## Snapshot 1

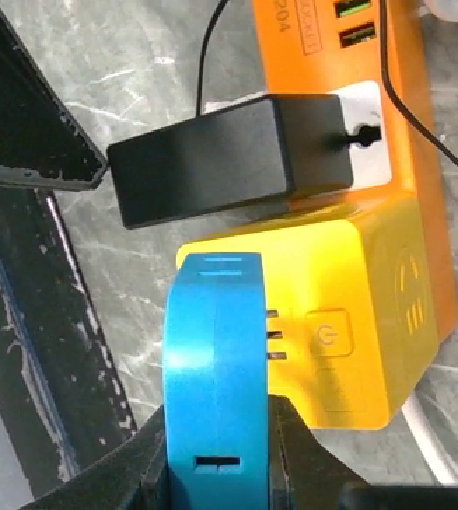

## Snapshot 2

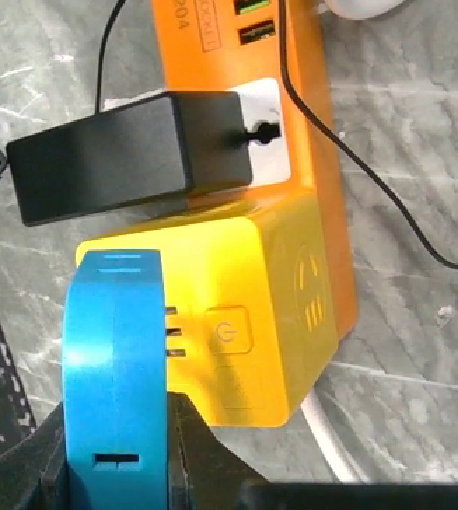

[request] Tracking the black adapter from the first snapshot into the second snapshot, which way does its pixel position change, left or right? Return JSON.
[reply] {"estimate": "left"}
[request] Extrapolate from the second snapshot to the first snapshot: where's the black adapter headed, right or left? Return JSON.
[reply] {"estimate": "right"}
